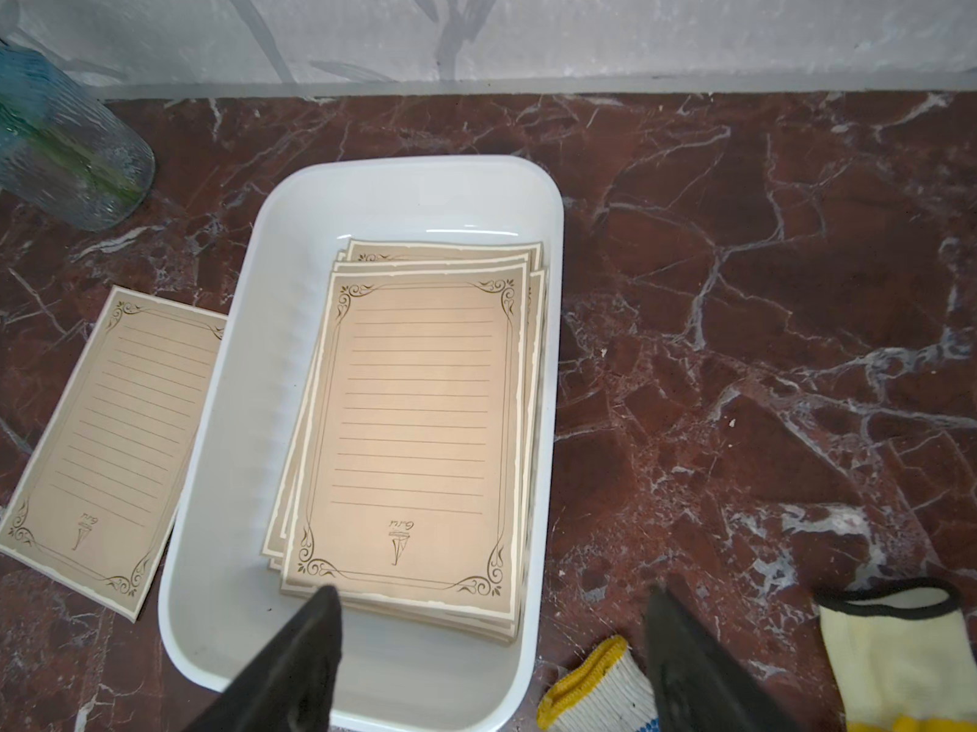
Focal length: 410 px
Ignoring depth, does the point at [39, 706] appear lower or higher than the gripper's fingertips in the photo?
lower
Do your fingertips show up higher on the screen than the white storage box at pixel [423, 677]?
yes
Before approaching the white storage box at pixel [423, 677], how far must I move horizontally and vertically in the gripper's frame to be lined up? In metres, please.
0.043 m left, 0.195 m down
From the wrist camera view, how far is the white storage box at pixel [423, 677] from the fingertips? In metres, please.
0.219 m
